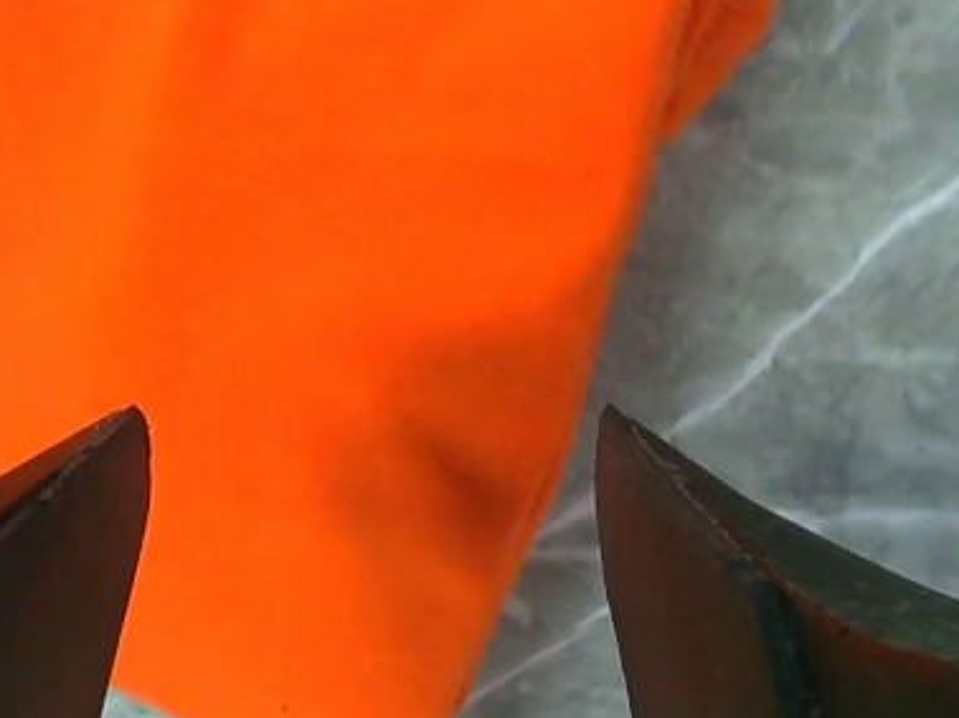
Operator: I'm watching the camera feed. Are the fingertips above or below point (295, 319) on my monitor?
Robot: Below
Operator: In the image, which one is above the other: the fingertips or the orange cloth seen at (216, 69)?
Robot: The orange cloth seen at (216, 69)
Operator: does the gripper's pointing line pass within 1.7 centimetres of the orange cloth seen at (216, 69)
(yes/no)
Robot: No
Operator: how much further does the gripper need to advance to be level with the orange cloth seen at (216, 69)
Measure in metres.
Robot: 0.067
